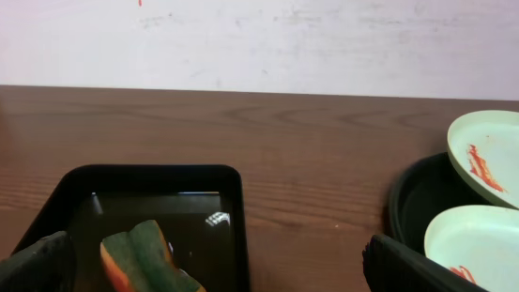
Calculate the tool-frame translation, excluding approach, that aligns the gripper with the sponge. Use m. left by 0.049 and down by 0.125
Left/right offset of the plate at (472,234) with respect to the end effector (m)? right by 0.245
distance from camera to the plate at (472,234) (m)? 0.294
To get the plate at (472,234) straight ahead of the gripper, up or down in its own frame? down
